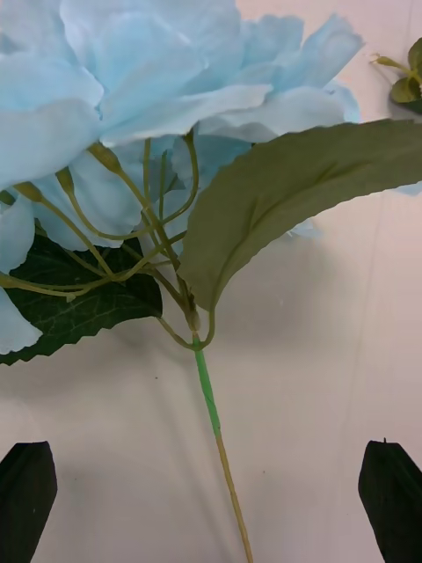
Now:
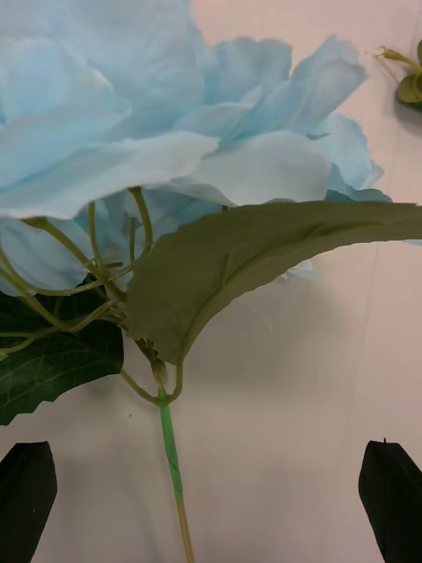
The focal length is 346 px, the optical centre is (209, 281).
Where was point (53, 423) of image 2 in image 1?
[95, 373]
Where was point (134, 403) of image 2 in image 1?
[166, 358]
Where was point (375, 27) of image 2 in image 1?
[369, 38]
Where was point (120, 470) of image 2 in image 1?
[153, 418]
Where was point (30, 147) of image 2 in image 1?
[133, 89]
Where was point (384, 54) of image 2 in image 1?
[378, 60]
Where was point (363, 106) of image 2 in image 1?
[361, 104]
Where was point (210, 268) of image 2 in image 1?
[245, 209]
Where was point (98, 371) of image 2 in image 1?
[143, 313]
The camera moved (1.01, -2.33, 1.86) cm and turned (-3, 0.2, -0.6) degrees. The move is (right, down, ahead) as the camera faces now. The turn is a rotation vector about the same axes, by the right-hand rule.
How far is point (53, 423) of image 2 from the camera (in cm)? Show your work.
In image 1: (95, 373)
Lens distortion: small
Without the rotation = (95, 373) rotated by (3, -0.2, 0.6) degrees = (94, 353)
Shift in y = 353 − 423 = -70 px
Pixels from centre = 353 − 281 = 72 px
Depth = (focal length × move down − pixels from centre × move ahead) ÷ shift = (346 × (-2.33) − 72 × 1.86) ÷ (-70) = (-806.18 − 133.92) ÷ (-70) = -940.1 ÷ (-70) = 13.4 cm
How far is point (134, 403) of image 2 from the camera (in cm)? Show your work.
In image 1: (166, 358)
Lens distortion: small
Without the rotation = (166, 358) rotated by (3, -0.2, 0.6) degrees = (165, 339)
Shift in y = 339 − 403 = -64 px
Pixels from centre = 339 − 281 = 58 px
Depth = (focal length × move down − pixels from centre × move ahead) ÷ shift = (346 × (-2.33) − 58 × 1.86) ÷ (-64) = (-806.18 − 107.88) ÷ (-64) = -914.06 ÷ (-64) = 14.3 cm
